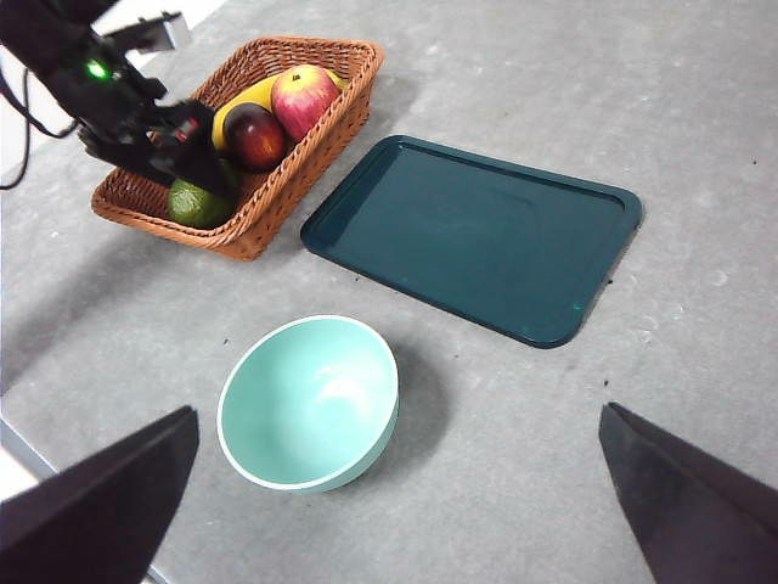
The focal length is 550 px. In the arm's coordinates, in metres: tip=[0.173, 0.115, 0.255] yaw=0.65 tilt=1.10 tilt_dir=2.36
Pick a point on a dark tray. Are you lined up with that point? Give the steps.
Dark tray: pixel (486, 232)
Where the gripper would land, going straight down: below the picture
Error right in the picture ≈ 0.018 m
Error up in the picture ≈ 0.283 m
Picture right, in the arm's axes = (cos(yaw), sin(yaw)) = (cos(0.65), sin(0.65)) = (0.796, 0.605)
Picture up, in the arm's axes = (-sin(yaw), cos(yaw)) = (-0.605, 0.796)
Move = error right · picture right + error up · picture up = 0.018 · (0.796, 0.605) + 0.283 · (-0.605, 0.796) = (-0.157, 0.236) m
Target = tip + move = (0.173, 0.115) + (-0.157, 0.236) = (0.016, 0.351) m
Length of the move = √((-0.157)² + 0.236²) = 0.283 m
Lined up (within 0.02 m)? 0.283 ≥ 0.02, so no
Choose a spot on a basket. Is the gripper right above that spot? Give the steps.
Basket: pixel (309, 139)
Where the gripper would land, going straight down: below the picture
Error right in the picture ≈ -0.127 m
Error up in the picture ≈ 0.378 m
Picture right, in the arm's axes = (cos(yaw), sin(yaw)) = (cos(0.65), sin(0.65)) = (0.796, 0.605)
Picture up, in the arm's axes = (-sin(yaw), cos(yaw)) = (-0.605, 0.796)
Move = error right · picture right + error up · picture up = -0.127 · (0.796, 0.605) + 0.378 · (-0.605, 0.796) = (-0.330, 0.224) m
Target = tip + move = (0.173, 0.115) + (-0.330, 0.224) = (-0.157, 0.339) m
Length of the move = √((-0.330)² + 0.224²) = 0.399 m
Lined up (within 0.02 m)? 0.399 ≥ 0.02, so no
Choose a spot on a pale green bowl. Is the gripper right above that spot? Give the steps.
Pale green bowl: pixel (310, 403)
Where the gripper would land, going straight down: below the picture
Error right in the picture ≈ -0.127 m
Error up in the picture ≈ 0.142 m
Picture right, in the arm's axes = (cos(yaw), sin(yaw)) = (cos(0.65), sin(0.65)) = (0.796, 0.605)
Picture up, in the arm's axes = (-sin(yaw), cos(yaw)) = (-0.605, 0.796)
Move = error right · picture right + error up · picture up = -0.127 · (0.796, 0.605) + 0.142 · (-0.605, 0.796) = (-0.187, 0.036) m
Target = tip + move = (0.173, 0.115) + (-0.187, 0.036) = (-0.014, 0.151) m
Length of the move = √((-0.187)² + 0.036²) = 0.190 m
Lined up (within 0.02 m)? 0.190 ≥ 0.02, so no
